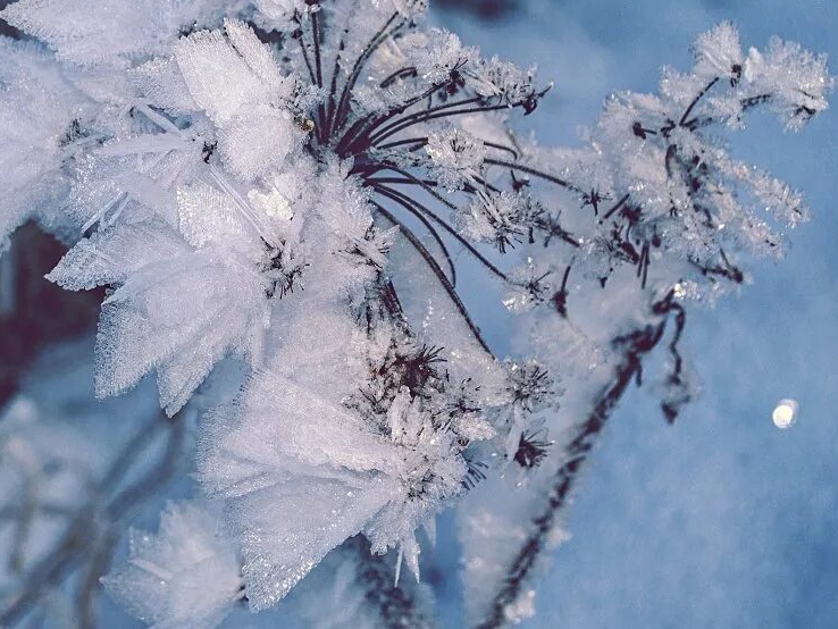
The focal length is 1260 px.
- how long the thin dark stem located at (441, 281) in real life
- 0.8 in.
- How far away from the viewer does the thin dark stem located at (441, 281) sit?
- 5.5 in.
